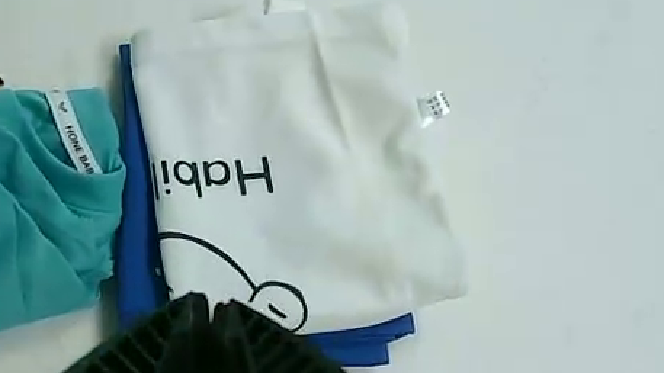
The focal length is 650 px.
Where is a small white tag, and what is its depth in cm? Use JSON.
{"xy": [80, 151], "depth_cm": 30.6}
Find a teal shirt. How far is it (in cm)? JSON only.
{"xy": [38, 216], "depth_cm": 29.2}
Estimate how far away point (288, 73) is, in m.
0.33
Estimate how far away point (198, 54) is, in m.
0.33
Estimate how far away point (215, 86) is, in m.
0.32
